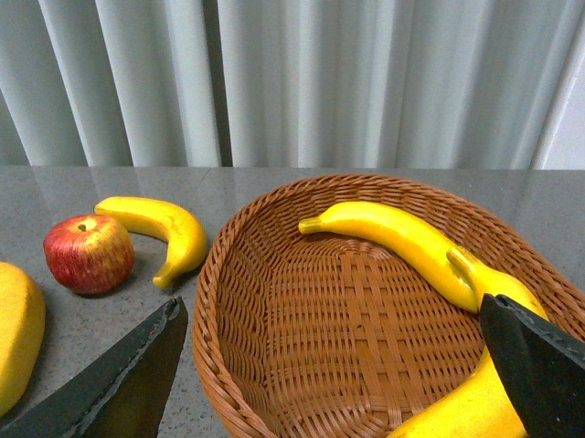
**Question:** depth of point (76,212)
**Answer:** approximately 48.4 centimeters

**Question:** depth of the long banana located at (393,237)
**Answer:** approximately 35.0 centimeters

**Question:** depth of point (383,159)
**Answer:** approximately 64.1 centimeters

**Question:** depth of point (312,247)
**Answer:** approximately 38.0 centimeters

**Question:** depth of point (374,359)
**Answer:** approximately 26.0 centimeters

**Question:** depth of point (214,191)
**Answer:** approximately 53.9 centimeters

